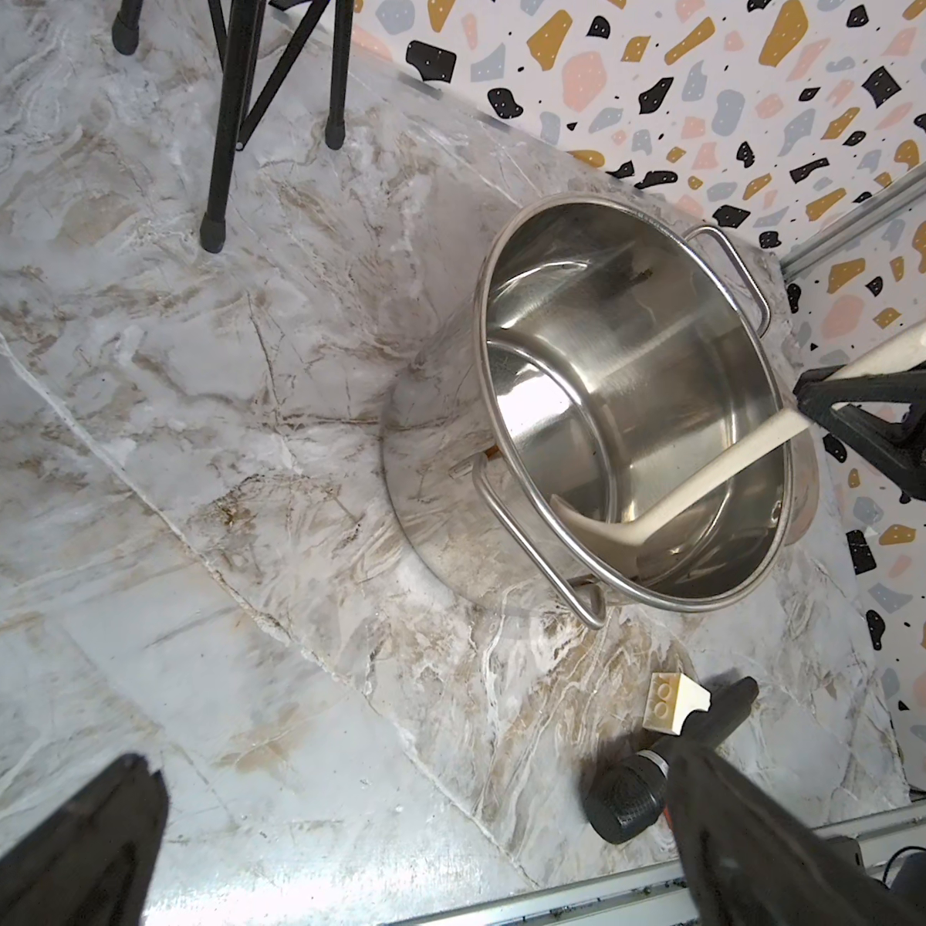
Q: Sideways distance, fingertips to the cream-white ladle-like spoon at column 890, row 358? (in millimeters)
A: 243 to the right
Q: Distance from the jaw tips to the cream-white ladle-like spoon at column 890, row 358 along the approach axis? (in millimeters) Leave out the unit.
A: 202
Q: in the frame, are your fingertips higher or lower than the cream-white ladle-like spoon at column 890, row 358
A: lower
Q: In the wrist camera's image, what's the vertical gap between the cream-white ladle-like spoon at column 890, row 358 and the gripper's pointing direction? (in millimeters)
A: 21 up
